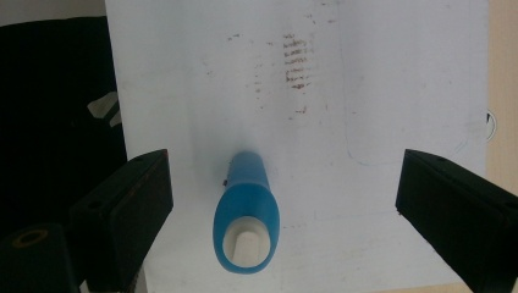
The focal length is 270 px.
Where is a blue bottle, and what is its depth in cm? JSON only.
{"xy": [244, 232], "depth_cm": 17.2}
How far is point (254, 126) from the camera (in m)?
0.364
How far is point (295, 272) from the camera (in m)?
0.392
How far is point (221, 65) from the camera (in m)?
0.352
